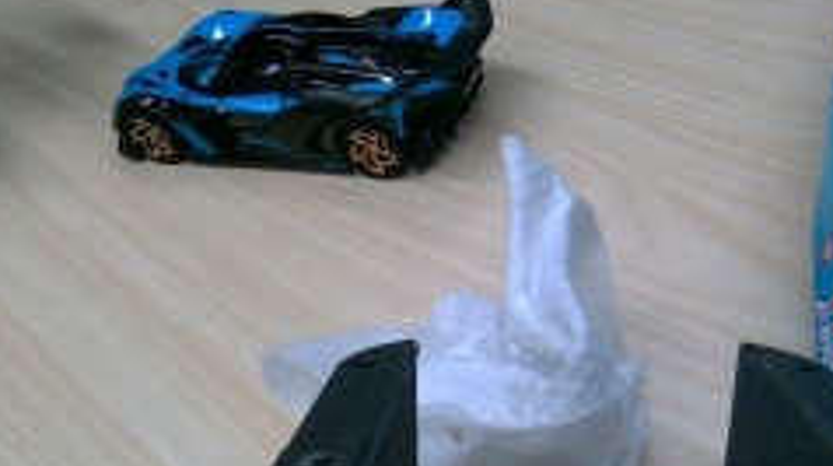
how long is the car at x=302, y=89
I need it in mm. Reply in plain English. The maximum extent of the car at x=302, y=89 is roughly 135 mm.
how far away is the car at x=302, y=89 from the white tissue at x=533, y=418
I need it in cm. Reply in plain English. The white tissue at x=533, y=418 and the car at x=302, y=89 sit about 17.4 cm from each other.
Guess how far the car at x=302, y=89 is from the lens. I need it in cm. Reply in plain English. The camera sees the car at x=302, y=89 at a depth of 24.8 cm.
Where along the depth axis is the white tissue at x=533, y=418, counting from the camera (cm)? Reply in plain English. The distance between the lens and the white tissue at x=533, y=418 is 12.0 cm.
